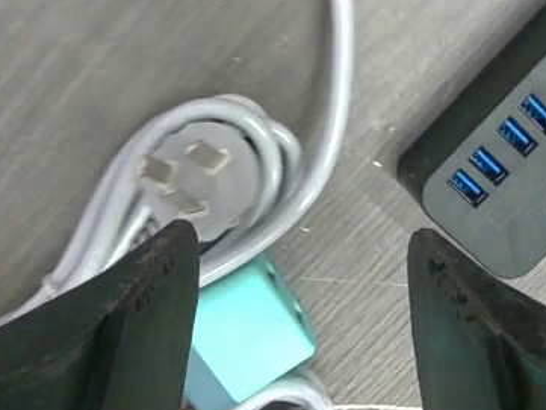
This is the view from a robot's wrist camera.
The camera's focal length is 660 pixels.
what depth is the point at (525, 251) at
0.207 m
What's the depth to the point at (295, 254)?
0.239 m
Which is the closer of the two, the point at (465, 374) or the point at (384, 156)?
the point at (465, 374)
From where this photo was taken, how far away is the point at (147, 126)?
0.211 m
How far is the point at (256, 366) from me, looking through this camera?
0.222 m
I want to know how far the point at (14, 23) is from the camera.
0.212 m
